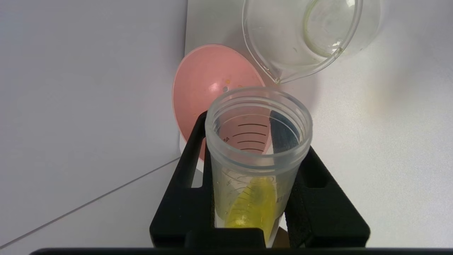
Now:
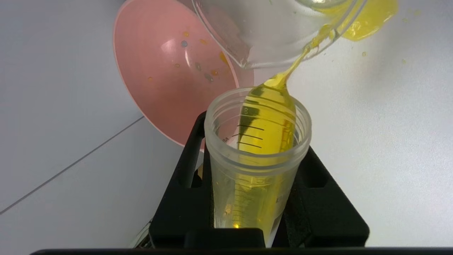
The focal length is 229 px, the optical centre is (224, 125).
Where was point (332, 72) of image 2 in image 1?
[348, 106]
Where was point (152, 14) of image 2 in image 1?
[205, 64]
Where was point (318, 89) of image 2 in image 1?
[338, 123]
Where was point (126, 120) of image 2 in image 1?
[164, 158]
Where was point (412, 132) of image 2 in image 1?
[429, 158]
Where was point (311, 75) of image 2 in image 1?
[331, 110]
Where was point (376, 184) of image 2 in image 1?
[406, 218]
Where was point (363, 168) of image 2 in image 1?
[389, 199]
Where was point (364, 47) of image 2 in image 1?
[372, 85]
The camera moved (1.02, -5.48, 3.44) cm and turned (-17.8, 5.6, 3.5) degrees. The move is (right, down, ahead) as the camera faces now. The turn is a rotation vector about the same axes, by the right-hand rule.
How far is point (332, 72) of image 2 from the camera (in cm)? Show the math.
Same point in image 1: (348, 106)
Lens distortion: small
Corrected for the turn = (348, 106) rotated by (17.8, -5.6, -3.5) degrees = (325, 25)
Disparity in y = 25 - 72 = -47 px
Pixels from centre = 25 - 125 = -100 px
Depth = (focal length * move down - pixels from centre * move ahead) / disparity = (229 * (-5.48) - (-100) * 3.44) / (-47) = (-1254.92 - (-344)) / (-47) = -910.92 / (-47) = 19.4 cm
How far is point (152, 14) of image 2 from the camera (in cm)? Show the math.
Same point in image 1: (205, 64)
Lens distortion: small
Corrected for the turn = (205, 64) rotated by (17.8, -5.6, -3.5) degrees = (171, -21)
Disparity in y = -21 - 14 = -35 px
Pixels from centre = -21 - 125 = -146 px
Depth = (focal length * move down - pixels from centre * move ahead) / disparity = (229 * (-5.48) - (-146) * 3.44) / (-35) = (-1254.92 - (-502.24)) / (-35) = -752.68 / (-35) = 21.5 cm
